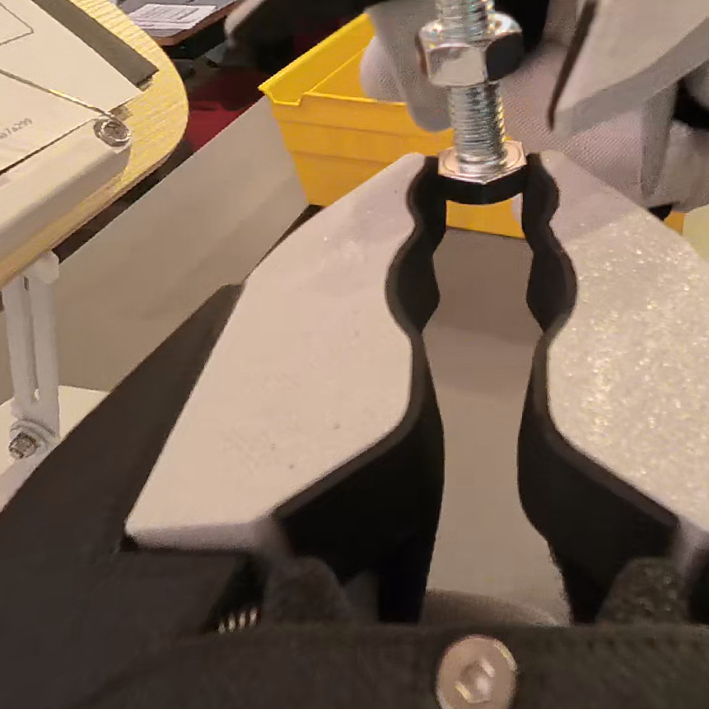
Question: If you measured from the camera, how much farther would pixel <431, 278> be than pixel <587, 509>? Report lengths in centimeters. A rough figure will do. Just the number.
Answer: 3

Question: Tell me the distance from the viewpoint to pixel <195, 75>. Report lengths in centimeters. A rough figure will do. Just the number.
Answer: 364

Question: I'd like to know the distance between pixel <587, 509> and pixel <269, 460>. Report lengths in centimeters. A rough figure will do. Just the number.
Answer: 3

Question: In three-dimensional space, how far apart are pixel <431, 278> and pixel <195, 75>? Report lengths in centimeters. A rough figure will do. Just the number.
Answer: 396

Question: At what distance from the camera does pixel <669, 198> appear? Report lengths in centimeters. A rough figure will do. Just the number.
Answer: 20

Question: Estimate the distance from the camera to pixel <269, 460>. Report lengths in centimeters. A rough figure will do. Just the number.
Answer: 8

